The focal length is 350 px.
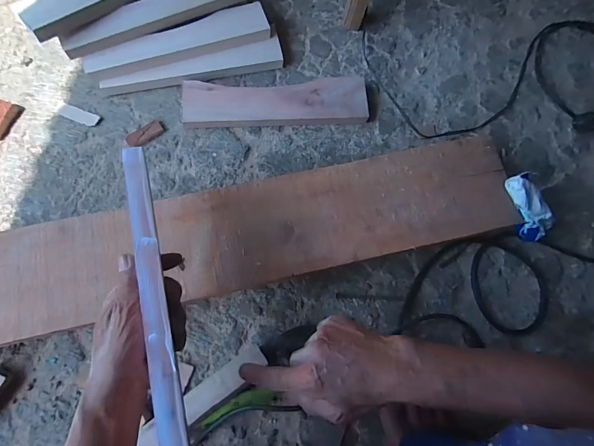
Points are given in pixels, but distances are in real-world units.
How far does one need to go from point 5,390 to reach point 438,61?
0.91 metres

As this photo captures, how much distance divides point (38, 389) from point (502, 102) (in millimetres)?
906

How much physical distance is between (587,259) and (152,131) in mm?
771

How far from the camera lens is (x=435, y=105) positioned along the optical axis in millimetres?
665

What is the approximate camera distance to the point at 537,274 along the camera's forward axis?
23.35 inches

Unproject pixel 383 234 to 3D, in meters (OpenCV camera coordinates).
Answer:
(0.126, 0.016, 0.527)

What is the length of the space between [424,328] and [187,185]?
1.457ft

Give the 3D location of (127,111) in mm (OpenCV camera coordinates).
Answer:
(-304, -200, 603)

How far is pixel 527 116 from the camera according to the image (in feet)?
2.21

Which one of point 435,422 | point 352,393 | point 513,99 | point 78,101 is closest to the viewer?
point 352,393

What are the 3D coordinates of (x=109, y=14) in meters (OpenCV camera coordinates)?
(-0.319, -0.355, 0.564)

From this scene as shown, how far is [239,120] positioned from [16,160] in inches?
15.10

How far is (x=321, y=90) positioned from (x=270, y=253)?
0.31m

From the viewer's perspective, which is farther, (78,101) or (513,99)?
(513,99)

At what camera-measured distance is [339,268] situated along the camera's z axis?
1.864 ft

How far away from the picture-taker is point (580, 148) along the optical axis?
67.1cm

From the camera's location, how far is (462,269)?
59.0 centimetres

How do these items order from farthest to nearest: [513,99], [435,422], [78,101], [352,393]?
[513,99], [78,101], [435,422], [352,393]

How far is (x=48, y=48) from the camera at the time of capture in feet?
2.02

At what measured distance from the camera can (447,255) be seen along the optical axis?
593mm

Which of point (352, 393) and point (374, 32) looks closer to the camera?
point (352, 393)

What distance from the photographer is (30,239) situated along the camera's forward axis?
475mm

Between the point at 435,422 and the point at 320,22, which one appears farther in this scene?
the point at 320,22
